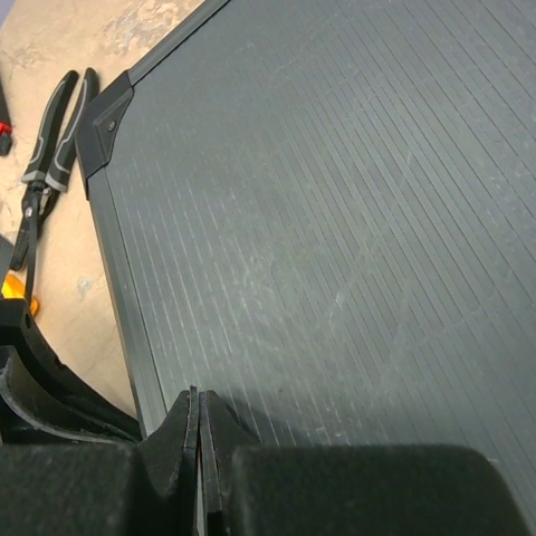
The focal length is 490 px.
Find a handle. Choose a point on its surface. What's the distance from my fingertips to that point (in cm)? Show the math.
Where the fingertips would meet: pixel (200, 393), depth ≈ 14.6 cm
Handle: pixel (56, 179), depth ≈ 38.9 cm
Forward = object depth − fingertip depth = 38.9 − 14.6 = 24.3 cm
Right of the fingertips ≈ -12.0 cm
Down from the fingertips ≈ -11.2 cm
Straight-line distance = √(forward² + right² + down²) = √(24.3² + (-12.0)² + (-11.2)²) = 29.3 cm
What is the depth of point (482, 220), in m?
0.13
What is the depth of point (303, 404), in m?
0.14
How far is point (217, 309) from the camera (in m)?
0.16
